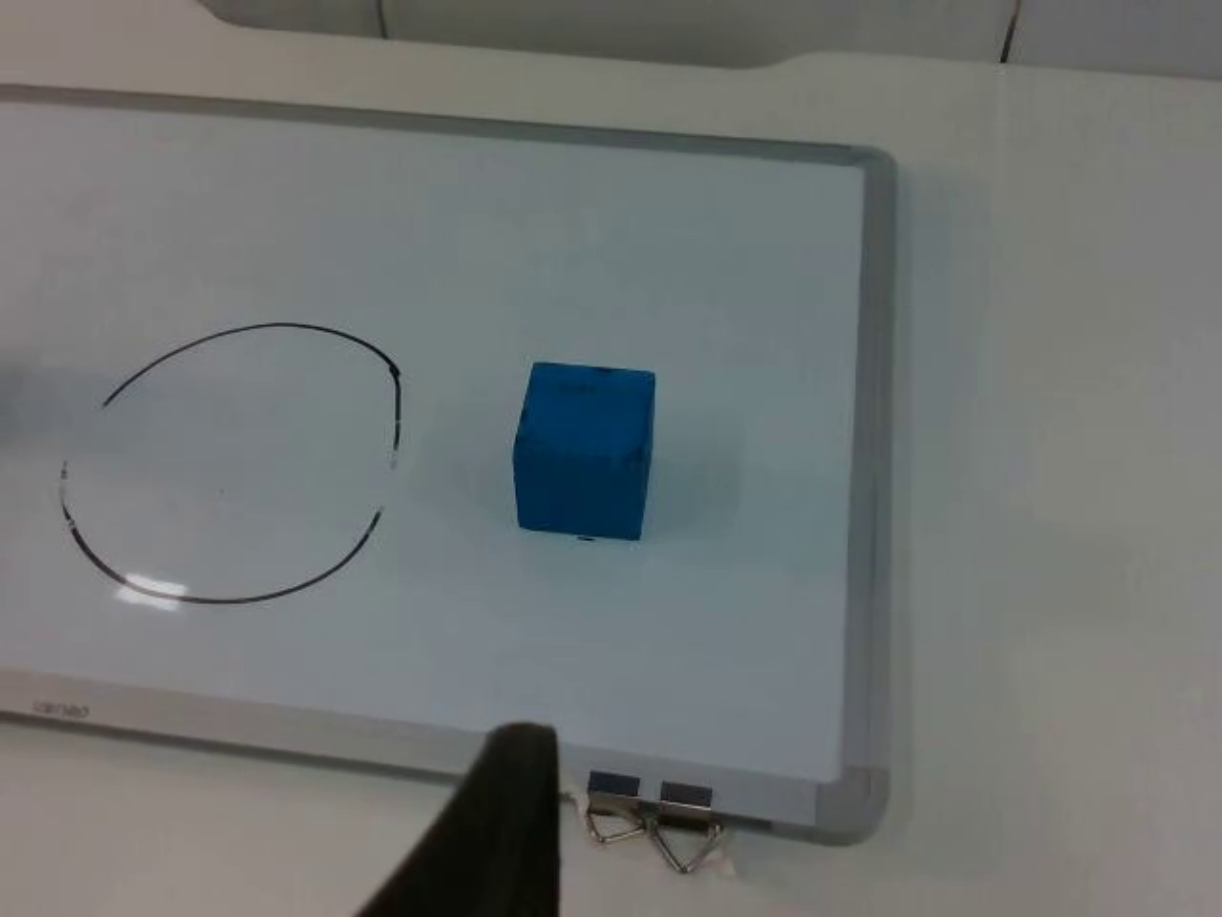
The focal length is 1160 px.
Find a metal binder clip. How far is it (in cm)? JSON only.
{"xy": [613, 791], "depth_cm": 40.0}
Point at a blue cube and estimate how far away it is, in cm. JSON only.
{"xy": [583, 447], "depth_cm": 43.1}
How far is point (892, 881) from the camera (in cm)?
38.4
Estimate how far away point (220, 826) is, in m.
0.40
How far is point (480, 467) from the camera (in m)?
0.50
